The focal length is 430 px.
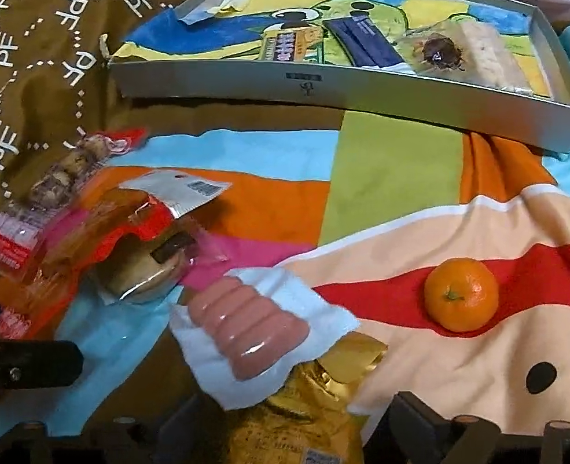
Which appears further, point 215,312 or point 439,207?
point 439,207

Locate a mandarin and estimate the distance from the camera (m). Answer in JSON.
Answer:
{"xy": [460, 292], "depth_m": 0.182}

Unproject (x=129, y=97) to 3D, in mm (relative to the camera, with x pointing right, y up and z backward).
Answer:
(-128, 115, -328)

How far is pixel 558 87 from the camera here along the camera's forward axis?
0.266 meters

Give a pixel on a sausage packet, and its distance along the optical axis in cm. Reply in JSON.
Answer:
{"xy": [250, 333], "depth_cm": 16.9}

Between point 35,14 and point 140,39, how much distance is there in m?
0.113

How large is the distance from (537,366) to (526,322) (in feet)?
0.086

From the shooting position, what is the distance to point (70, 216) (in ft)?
0.775

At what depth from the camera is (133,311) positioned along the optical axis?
0.678ft

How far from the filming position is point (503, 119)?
235mm

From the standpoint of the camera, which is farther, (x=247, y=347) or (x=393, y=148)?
(x=393, y=148)

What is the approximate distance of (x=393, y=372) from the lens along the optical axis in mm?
173

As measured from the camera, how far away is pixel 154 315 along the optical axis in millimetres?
208

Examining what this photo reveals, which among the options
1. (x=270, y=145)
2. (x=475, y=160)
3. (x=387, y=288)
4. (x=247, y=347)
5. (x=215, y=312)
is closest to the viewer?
(x=247, y=347)

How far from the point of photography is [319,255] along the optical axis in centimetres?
23.6

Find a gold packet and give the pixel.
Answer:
(291, 449)

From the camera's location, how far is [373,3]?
0.409 m

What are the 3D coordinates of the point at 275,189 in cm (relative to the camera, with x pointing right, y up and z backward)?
(-0.5, 2.5, -24.9)

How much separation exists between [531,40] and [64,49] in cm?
42.8

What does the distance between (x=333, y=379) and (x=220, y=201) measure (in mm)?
133

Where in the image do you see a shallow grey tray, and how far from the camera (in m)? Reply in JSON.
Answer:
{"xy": [349, 96], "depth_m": 0.264}
